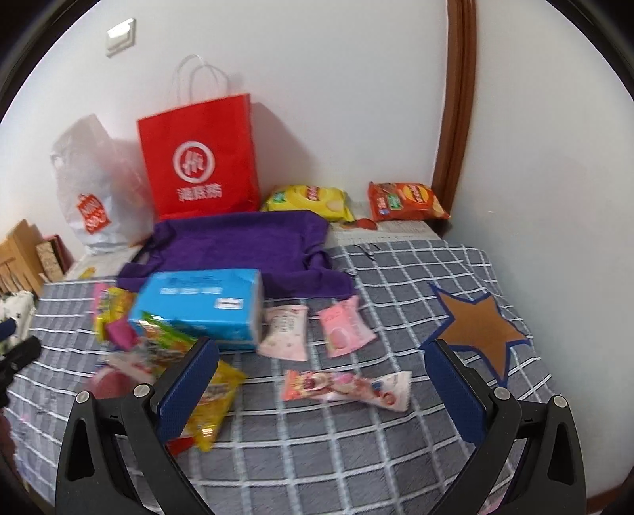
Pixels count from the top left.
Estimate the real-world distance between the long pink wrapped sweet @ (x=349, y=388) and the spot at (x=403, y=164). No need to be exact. About 54 cm apart.
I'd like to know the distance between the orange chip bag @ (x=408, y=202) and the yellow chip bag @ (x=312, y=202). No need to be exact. Estimated: 22 cm.
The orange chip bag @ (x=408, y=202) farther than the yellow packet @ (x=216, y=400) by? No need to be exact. Roughly 35 cm.
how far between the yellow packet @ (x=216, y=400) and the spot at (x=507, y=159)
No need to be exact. roughly 60 cm
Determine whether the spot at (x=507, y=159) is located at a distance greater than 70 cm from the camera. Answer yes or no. no
